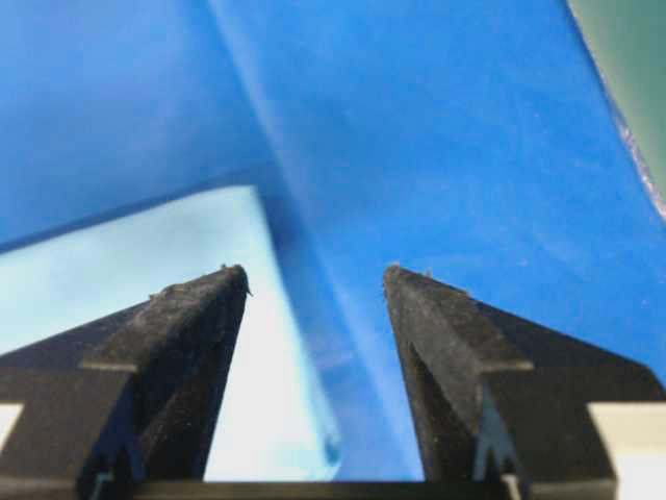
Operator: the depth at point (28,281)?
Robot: ~276 mm
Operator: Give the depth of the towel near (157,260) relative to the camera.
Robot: ~287 mm
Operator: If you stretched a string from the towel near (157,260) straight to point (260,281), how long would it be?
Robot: ~44 mm
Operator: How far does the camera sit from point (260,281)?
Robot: ~289 mm
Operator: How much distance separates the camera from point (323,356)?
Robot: ~289 mm
